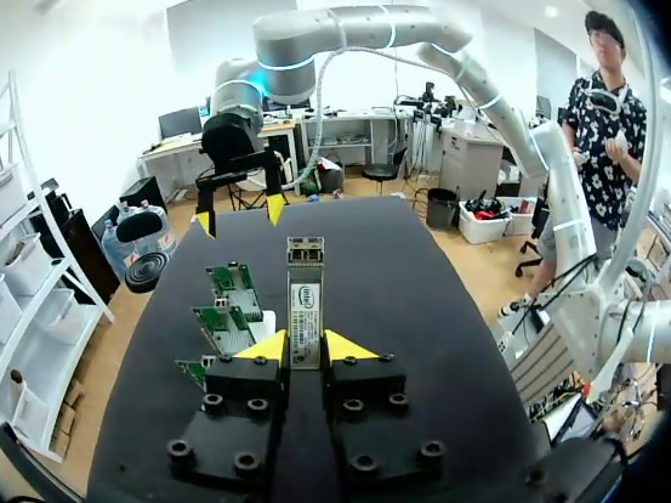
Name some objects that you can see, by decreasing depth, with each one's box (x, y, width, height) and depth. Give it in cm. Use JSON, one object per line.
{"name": "black computer monitor", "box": [159, 107, 44, 32], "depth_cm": 277.5}
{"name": "white desk", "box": [302, 111, 108, 52], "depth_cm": 253.8}
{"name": "white desk", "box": [138, 120, 162, 74], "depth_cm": 243.3}
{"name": "black office chair", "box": [363, 147, 45, 49], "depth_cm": 198.8}
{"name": "clear plastic water bottle", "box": [138, 200, 38, 56], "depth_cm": 187.9}
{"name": "black trash can", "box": [426, 188, 33, 42], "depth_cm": 170.9}
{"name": "clear plastic water bottle", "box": [101, 219, 34, 62], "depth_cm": 166.4}
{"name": "white storage bin", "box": [459, 202, 51, 42], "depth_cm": 157.7}
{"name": "black office chair", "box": [116, 211, 53, 83], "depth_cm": 119.2}

